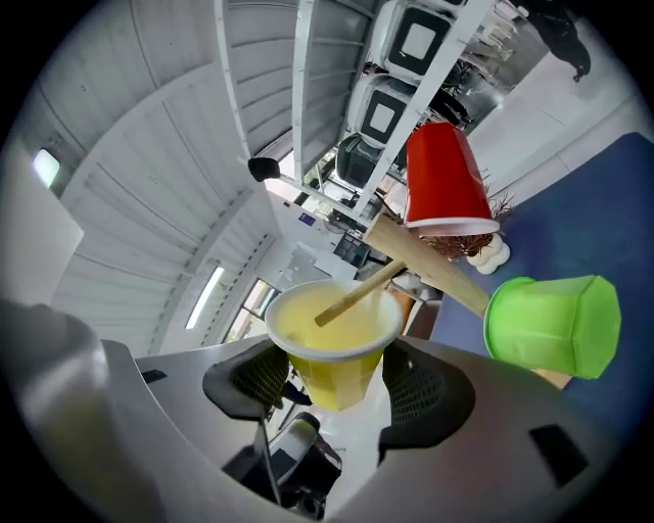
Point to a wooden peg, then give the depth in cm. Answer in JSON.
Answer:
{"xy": [359, 292], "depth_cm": 9.5}

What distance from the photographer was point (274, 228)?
376.5cm

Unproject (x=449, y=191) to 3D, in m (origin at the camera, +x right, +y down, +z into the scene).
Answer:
(0.067, -0.041, 0.074)

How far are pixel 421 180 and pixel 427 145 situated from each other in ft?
0.088

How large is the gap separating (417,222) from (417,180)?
0.032 meters

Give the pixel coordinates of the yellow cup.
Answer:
(332,351)

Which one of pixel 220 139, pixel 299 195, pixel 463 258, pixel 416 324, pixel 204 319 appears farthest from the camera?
pixel 299 195

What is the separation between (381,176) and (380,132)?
22.0cm

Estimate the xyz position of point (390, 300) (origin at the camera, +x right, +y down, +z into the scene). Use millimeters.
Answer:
(32, 23, 84)

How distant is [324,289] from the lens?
0.328 feet

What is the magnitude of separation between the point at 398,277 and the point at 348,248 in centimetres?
265.7

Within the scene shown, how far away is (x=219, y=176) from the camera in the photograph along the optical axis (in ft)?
5.456

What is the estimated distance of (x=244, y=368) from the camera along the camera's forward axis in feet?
0.161

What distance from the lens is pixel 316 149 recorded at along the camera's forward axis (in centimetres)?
86.0

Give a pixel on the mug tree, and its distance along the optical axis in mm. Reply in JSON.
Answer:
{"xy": [429, 267], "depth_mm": 90}

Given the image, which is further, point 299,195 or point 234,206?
point 299,195

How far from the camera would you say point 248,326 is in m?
3.584

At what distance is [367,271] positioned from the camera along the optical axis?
3.193 metres

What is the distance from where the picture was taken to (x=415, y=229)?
0.098m

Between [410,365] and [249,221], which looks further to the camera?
[249,221]
